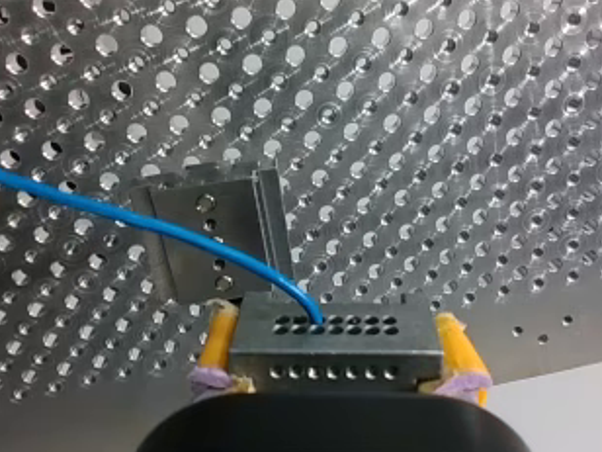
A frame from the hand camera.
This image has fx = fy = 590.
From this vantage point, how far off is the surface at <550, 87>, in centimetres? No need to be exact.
29 centimetres

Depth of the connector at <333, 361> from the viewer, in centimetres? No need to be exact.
12 centimetres

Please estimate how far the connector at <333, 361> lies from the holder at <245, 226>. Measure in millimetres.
72 millimetres

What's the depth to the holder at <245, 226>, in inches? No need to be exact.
7 inches

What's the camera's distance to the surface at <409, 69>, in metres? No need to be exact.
0.28 metres

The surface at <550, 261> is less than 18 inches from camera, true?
yes

